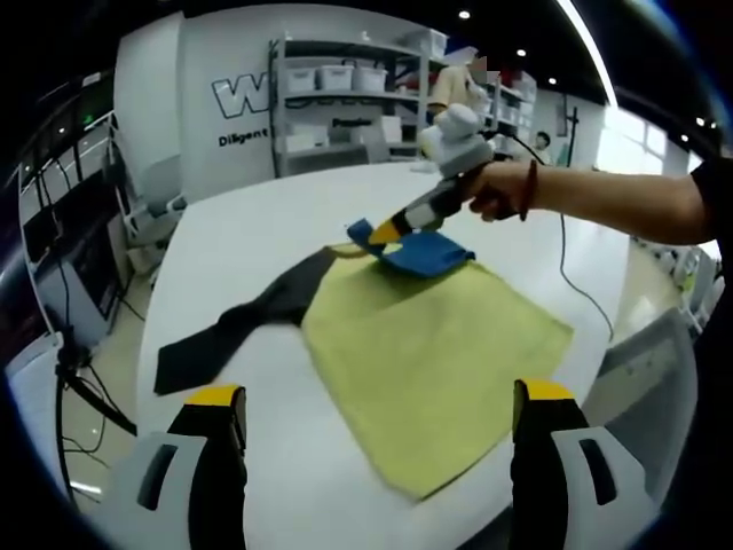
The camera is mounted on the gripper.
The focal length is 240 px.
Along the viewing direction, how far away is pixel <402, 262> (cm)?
Roughly 43.8 cm.

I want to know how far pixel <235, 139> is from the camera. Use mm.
Roughly 1912 mm.

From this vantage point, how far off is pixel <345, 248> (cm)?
Roughly 48.0 cm.

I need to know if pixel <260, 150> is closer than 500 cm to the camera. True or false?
True.

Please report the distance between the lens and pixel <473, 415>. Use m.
Roughly 0.220 m.

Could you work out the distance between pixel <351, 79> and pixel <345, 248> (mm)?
Roughly 2174 mm.

